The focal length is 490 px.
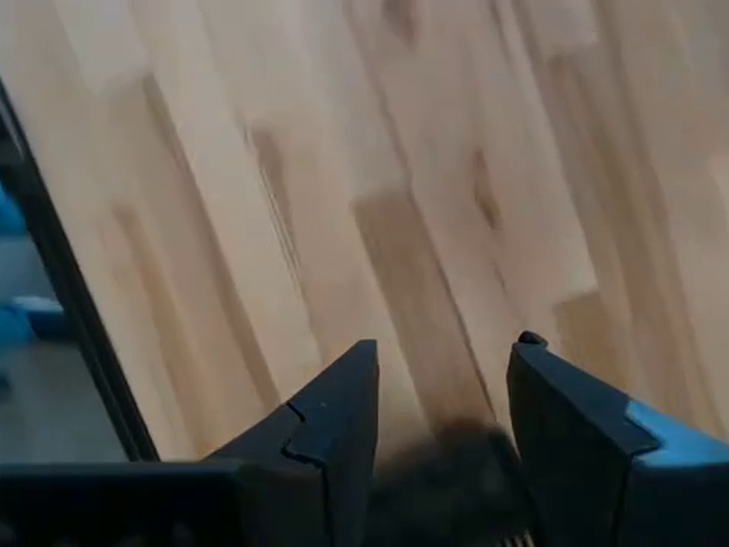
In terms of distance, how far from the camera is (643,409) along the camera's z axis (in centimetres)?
6.9

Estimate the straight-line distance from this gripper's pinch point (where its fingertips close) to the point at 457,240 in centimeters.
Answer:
21.1

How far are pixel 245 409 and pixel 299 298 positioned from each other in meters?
0.086

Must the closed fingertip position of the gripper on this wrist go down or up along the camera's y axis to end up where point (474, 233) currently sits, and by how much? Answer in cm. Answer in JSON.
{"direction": "up", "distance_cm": 4.4}

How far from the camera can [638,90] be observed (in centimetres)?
28.9

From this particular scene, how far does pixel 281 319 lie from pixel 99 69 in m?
0.194

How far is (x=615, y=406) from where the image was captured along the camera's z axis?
0.234ft

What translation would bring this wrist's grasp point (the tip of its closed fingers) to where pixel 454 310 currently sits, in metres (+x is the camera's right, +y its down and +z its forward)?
(0.041, 0.005, 0.209)

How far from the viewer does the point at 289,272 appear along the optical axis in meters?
0.324

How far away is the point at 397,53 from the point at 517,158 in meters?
0.098

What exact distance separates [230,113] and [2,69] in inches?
5.82

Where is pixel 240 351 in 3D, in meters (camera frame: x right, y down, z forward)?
(-0.081, 0.052, 0.334)

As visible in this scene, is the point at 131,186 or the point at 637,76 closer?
the point at 637,76

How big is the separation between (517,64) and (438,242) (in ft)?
0.387

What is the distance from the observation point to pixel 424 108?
0.303 meters

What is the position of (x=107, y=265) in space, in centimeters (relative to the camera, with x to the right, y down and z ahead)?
(-16.8, -0.5, 33.5)

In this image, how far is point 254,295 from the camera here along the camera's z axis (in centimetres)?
32.9

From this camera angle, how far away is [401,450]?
0.333 metres

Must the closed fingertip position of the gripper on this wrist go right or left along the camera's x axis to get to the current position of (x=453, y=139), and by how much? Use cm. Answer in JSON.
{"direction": "right", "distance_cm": 3.7}

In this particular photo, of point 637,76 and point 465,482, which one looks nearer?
point 637,76

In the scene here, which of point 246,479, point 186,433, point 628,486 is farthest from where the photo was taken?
point 186,433

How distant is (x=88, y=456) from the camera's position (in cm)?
125.5

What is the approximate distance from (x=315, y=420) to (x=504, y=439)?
286mm

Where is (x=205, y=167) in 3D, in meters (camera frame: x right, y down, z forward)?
(-0.100, -0.067, 0.321)

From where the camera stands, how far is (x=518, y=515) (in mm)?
319

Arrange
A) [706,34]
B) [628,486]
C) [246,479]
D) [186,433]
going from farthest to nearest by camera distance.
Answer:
[186,433] → [706,34] → [628,486] → [246,479]
